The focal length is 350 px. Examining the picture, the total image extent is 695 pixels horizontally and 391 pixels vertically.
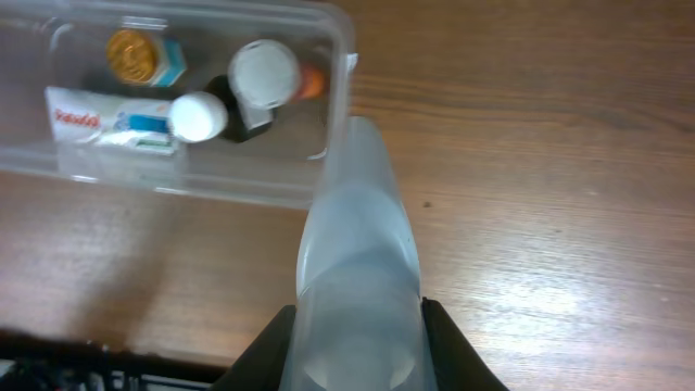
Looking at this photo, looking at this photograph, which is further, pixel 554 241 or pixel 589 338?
pixel 589 338

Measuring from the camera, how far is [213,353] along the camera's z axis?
0.43 meters

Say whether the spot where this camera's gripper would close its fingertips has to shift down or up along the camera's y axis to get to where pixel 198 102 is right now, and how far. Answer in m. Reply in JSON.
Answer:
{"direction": "up", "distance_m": 0.093}

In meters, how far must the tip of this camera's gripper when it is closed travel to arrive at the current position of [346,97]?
0.26

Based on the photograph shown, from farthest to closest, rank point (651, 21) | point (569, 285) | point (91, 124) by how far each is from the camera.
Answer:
point (569, 285)
point (91, 124)
point (651, 21)

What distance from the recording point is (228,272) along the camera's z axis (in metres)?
0.39

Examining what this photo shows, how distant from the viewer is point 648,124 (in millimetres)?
296

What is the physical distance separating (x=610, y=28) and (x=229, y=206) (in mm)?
375

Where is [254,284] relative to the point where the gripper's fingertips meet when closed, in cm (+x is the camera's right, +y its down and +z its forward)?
(-10.0, 6.5, 29.7)

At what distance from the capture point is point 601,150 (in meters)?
0.31

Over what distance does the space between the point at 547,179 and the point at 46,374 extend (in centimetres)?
61.4

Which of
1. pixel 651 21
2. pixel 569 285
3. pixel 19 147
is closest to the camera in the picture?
pixel 651 21

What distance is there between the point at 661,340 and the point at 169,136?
519 millimetres

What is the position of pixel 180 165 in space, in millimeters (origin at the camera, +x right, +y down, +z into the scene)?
(-168, -30, 361)

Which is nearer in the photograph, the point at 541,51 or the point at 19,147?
the point at 541,51

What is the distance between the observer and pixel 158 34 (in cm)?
32.5

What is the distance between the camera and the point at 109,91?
1.137 feet

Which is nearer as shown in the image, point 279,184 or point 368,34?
point 368,34

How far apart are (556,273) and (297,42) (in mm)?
331

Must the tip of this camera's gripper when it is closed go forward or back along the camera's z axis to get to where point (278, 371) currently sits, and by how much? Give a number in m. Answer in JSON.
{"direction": "back", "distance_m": 0.026}

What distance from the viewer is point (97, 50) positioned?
0.34 meters

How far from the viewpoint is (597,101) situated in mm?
296

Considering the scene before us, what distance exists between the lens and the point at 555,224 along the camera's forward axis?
33.1cm

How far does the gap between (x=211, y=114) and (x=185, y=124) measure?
0.059ft

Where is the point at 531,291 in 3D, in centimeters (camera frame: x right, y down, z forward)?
(18.9, 9.8, 35.4)

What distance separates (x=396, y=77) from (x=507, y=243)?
0.19 metres

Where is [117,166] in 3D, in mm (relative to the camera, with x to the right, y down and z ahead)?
(-221, -27, 341)
